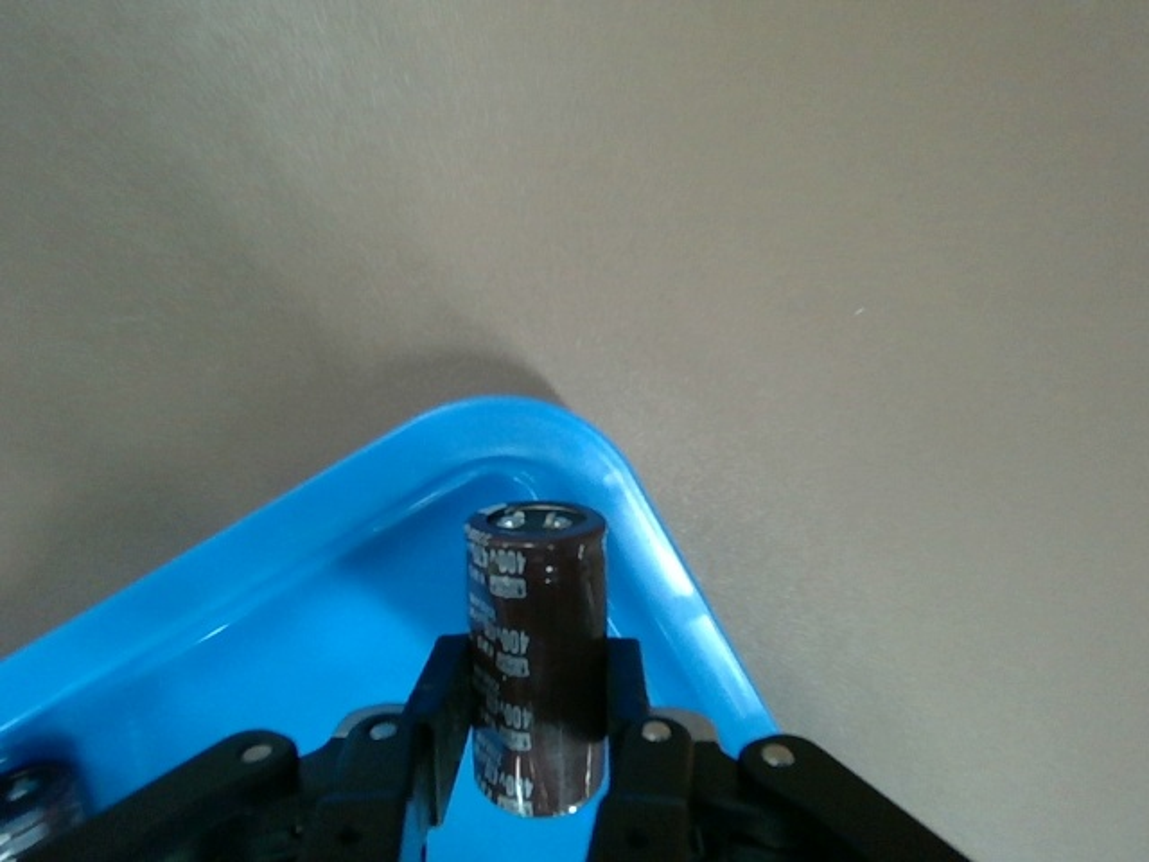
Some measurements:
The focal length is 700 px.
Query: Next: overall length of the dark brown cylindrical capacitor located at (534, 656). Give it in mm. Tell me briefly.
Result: It's about 62 mm long.
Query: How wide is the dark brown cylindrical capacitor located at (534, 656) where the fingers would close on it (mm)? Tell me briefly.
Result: Looks like 26 mm.
